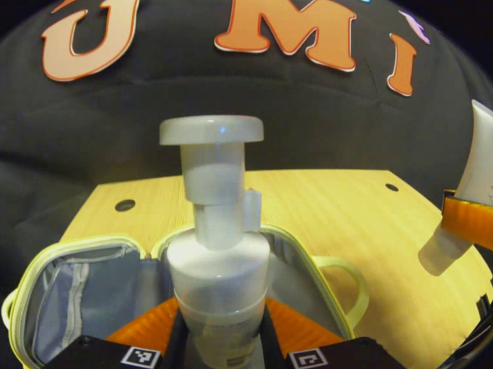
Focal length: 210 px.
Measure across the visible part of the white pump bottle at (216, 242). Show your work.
Actual size ≈ 4.9 cm
Opposite edges: (168, 245), (266, 240)
Size in pixels = sqrt((266 - 168)^2 + (245 - 240)^2) = 98 px
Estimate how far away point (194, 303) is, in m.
0.09
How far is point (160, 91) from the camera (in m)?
0.38
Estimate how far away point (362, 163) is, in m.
0.60
